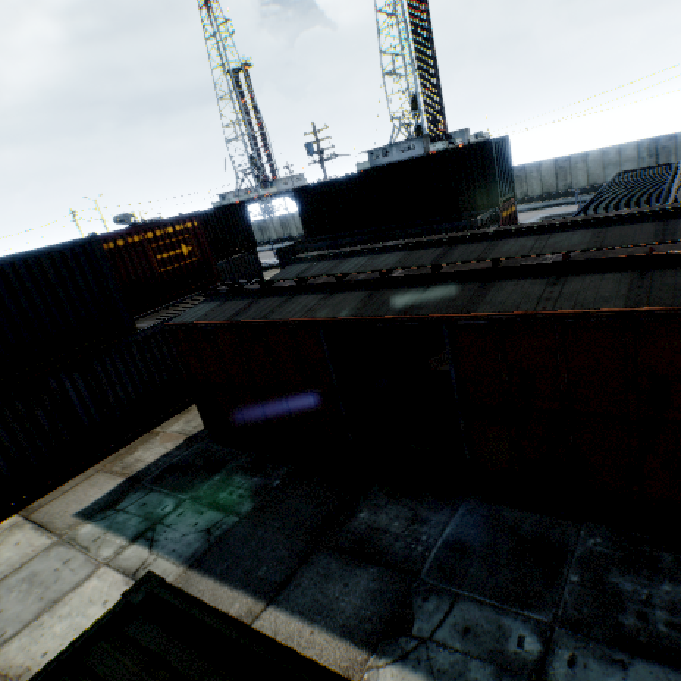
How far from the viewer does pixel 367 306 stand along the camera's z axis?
346 inches

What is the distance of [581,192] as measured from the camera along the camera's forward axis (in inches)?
1534

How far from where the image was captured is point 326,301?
31.9 feet

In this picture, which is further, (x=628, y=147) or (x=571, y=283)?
(x=628, y=147)

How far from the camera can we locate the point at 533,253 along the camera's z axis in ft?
31.9

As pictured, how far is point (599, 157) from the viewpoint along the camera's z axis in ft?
122

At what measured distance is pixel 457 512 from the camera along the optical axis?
822cm

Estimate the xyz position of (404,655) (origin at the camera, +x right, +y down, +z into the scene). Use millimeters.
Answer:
(845, 4107, 6078)

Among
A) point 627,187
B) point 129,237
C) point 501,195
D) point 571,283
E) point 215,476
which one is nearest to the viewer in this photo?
point 571,283

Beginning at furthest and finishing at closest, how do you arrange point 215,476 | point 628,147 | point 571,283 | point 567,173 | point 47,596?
point 567,173 > point 628,147 > point 215,476 > point 47,596 > point 571,283

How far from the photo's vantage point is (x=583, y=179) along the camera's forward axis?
38.6 metres

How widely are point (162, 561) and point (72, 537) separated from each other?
2910 millimetres

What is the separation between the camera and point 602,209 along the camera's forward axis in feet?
51.7

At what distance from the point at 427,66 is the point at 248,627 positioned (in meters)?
60.8

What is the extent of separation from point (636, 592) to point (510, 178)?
67.8 ft

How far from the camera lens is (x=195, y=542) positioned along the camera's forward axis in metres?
9.33

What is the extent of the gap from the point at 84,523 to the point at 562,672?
10.2 m

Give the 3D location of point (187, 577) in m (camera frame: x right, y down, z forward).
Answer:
(-2.71, 4.22, 8.48)

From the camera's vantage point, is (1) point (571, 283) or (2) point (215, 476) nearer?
(1) point (571, 283)

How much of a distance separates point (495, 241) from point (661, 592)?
7656 mm

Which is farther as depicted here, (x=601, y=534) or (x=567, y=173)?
(x=567, y=173)

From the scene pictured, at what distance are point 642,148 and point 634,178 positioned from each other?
63.4ft

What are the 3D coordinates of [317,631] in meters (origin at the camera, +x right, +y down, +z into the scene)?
(-0.31, 4.18, 6.74)
